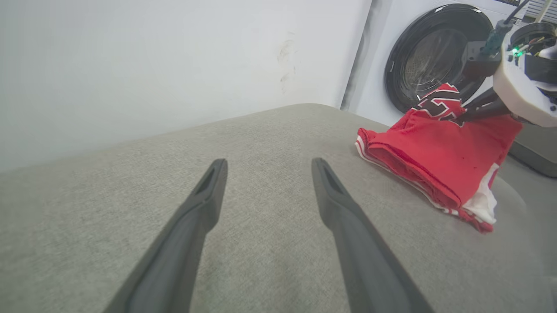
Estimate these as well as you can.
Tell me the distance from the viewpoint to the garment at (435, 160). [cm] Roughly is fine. 28 cm.
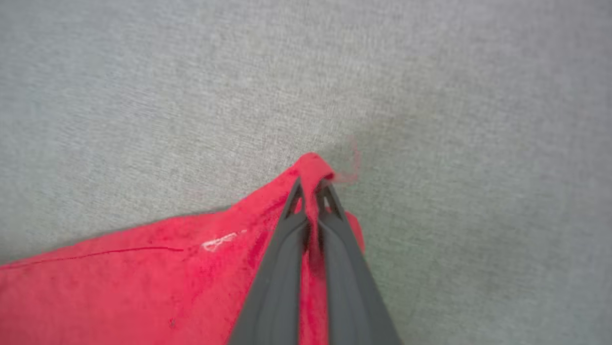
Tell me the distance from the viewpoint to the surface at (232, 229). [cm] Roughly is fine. 13 cm.
